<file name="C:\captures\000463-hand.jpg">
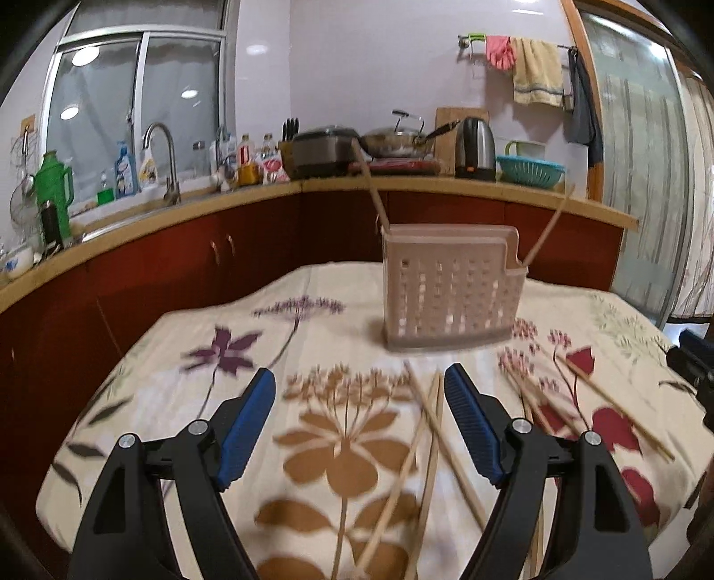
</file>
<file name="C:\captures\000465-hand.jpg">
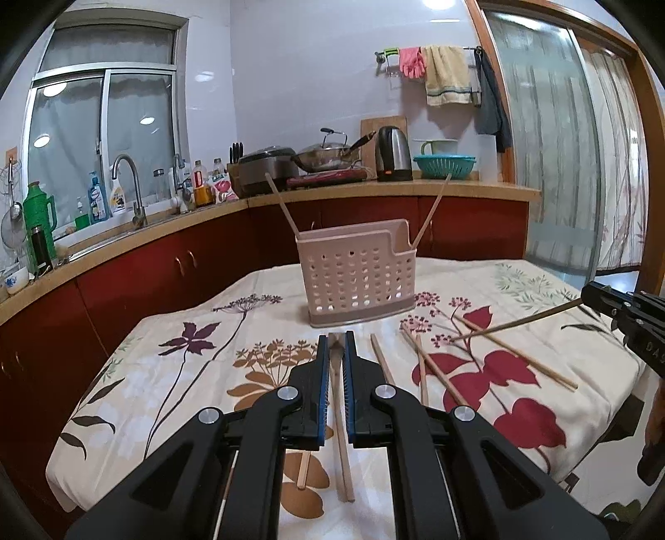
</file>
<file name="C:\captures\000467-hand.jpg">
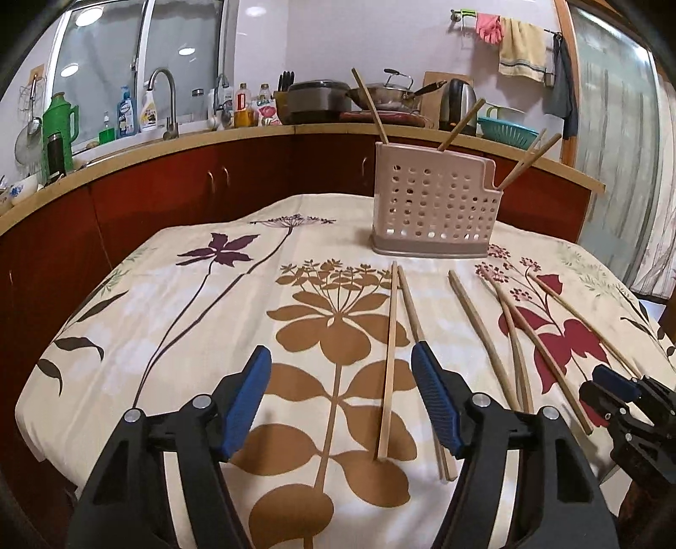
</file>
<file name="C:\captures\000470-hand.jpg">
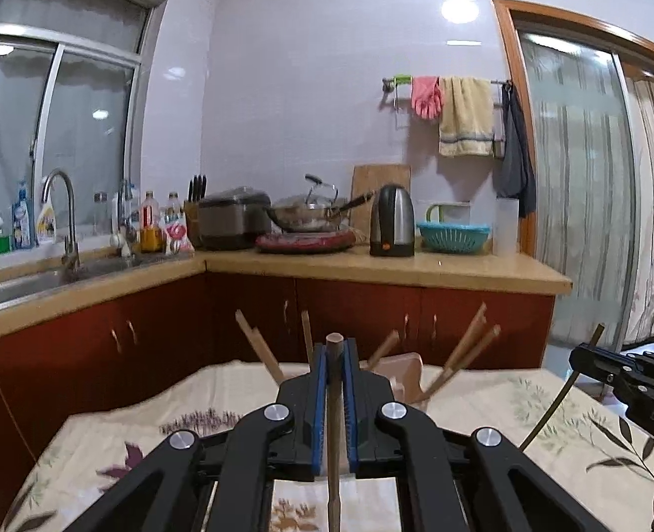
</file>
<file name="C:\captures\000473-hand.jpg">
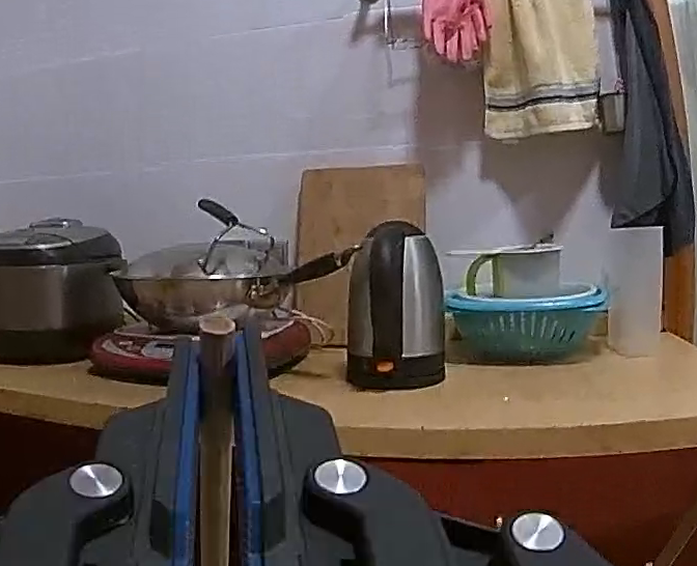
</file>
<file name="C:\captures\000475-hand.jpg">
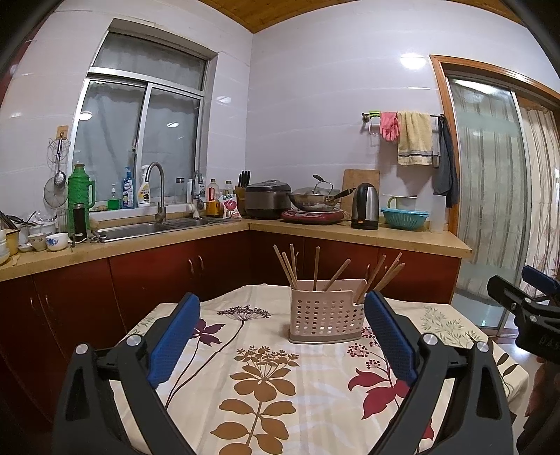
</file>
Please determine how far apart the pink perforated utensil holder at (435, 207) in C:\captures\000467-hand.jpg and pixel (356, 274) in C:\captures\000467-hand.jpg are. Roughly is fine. My estimate is 14 cm.
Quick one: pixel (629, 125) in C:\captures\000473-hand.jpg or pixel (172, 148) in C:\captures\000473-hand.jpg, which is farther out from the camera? Pixel (172, 148) in C:\captures\000473-hand.jpg is further away.
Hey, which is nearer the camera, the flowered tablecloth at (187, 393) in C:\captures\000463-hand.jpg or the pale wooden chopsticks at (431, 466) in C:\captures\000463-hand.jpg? the pale wooden chopsticks
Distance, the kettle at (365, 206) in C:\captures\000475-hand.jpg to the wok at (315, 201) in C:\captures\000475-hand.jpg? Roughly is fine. Roughly 31 cm.
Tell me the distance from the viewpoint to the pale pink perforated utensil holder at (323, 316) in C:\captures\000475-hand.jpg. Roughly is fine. The camera is 45 cm from the pale pink perforated utensil holder at (323, 316) in C:\captures\000475-hand.jpg.
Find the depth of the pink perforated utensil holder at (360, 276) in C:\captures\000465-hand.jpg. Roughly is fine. The pink perforated utensil holder at (360, 276) in C:\captures\000465-hand.jpg sits about 38 cm away.
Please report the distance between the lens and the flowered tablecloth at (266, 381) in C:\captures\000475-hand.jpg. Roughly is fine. Its depth is about 35 cm.
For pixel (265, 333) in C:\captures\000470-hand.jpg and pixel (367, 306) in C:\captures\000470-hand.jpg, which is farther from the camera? Farther: pixel (265, 333) in C:\captures\000470-hand.jpg
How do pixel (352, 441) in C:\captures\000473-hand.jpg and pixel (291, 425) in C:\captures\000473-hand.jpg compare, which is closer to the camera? The closer one is pixel (291, 425) in C:\captures\000473-hand.jpg.
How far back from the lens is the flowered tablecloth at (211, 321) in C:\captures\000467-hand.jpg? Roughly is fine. I'd say 23 cm.
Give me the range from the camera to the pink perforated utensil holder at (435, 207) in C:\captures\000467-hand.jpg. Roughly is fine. Around 31 cm.
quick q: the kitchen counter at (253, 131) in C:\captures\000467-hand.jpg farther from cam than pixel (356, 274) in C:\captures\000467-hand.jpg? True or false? True.
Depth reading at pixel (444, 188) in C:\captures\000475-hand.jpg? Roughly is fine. Its depth is about 96 cm.
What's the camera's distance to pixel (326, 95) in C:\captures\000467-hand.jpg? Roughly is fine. 92 cm or so.
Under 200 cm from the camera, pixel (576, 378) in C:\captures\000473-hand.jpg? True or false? True.
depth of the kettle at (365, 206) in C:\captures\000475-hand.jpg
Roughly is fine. Depth: 99 cm.
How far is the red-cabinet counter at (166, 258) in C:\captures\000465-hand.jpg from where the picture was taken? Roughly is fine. 71 cm from the camera.
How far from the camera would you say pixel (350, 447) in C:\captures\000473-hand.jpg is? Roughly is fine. I'd estimate 74 cm.
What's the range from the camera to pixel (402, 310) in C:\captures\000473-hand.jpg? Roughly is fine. Around 88 cm.
